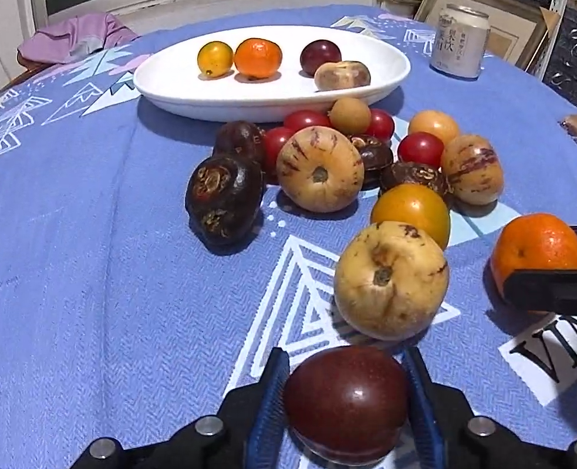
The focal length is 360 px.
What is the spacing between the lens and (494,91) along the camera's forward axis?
1.177ft

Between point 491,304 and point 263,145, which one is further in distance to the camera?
point 263,145

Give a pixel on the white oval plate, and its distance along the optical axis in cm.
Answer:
[173,83], 32.3 cm

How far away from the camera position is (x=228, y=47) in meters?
0.317

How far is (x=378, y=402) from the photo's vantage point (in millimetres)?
88

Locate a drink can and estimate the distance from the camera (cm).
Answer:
(457, 39), 34.5 cm

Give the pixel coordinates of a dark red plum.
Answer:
(345, 401)

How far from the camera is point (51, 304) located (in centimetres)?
15.7

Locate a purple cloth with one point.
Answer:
(74,36)

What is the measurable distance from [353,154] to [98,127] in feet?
0.810

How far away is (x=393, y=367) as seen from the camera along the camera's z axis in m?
0.099

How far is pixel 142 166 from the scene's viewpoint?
0.239m

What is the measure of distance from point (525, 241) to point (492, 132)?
0.623ft

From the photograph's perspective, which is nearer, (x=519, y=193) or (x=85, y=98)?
(x=519, y=193)

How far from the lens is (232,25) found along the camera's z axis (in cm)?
51.8

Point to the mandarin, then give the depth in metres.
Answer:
(533, 248), 0.128 metres

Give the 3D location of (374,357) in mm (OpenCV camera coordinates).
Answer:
(25, 36, 100)

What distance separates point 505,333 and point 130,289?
7.04 inches

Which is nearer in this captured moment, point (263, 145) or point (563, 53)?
point (263, 145)

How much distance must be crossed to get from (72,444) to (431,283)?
156 mm

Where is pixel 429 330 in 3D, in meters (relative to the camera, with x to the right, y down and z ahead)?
(0.060, 0.041, 0.143)

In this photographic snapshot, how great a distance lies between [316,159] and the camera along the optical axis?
0.177 meters
